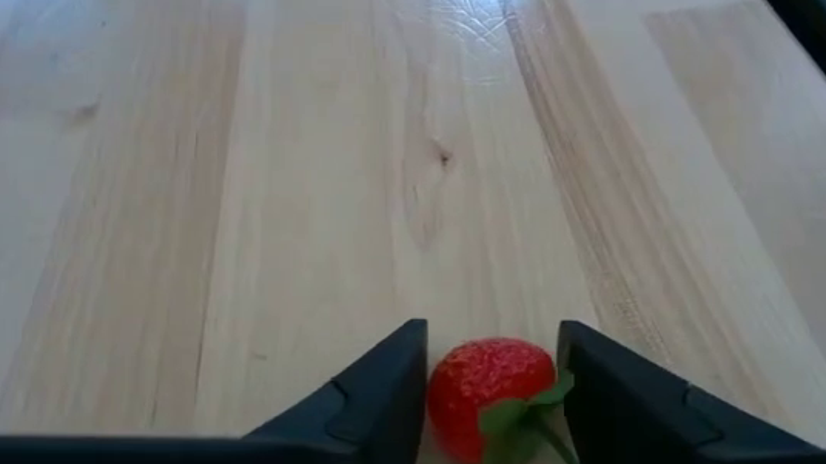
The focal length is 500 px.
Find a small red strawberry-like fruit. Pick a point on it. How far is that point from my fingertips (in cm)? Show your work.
Where the fingertips would meet: at (491, 342), depth ≈ 11.0 cm
Small red strawberry-like fruit: at (490, 387), depth ≈ 9.3 cm
Ahead = object depth − fingertip depth = 9.3 − 11.0 = -1.7 cm
Right of the fingertips ≈ -0.2 cm
Down from the fingertips ≈ 0.6 cm
Total distance = √(ahead² + right² + down²) = √((-1.7)² + (-0.2)² + 0.6²) = 1.8 cm
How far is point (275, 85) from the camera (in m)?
0.17
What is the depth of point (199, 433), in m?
0.11
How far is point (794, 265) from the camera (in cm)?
12.2
